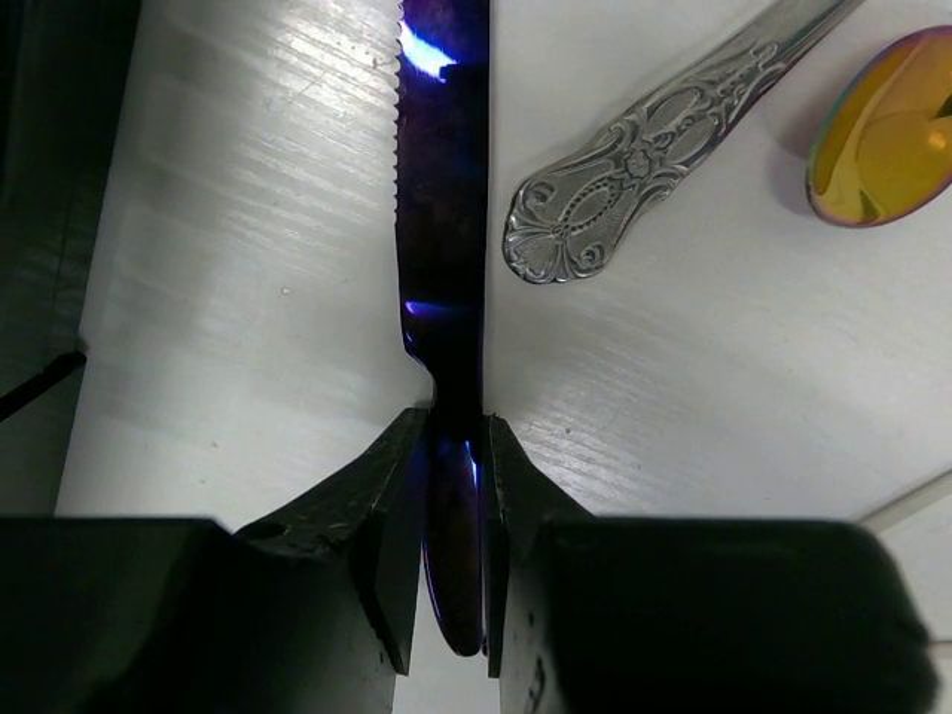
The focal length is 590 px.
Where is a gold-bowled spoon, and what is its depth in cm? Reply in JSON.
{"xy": [884, 127], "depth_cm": 11.0}
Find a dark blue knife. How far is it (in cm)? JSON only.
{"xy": [442, 222], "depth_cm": 12.8}
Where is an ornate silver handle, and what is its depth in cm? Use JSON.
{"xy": [640, 164], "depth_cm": 12.6}
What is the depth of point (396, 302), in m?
0.138
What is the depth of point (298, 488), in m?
0.158
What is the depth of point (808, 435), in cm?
15.6
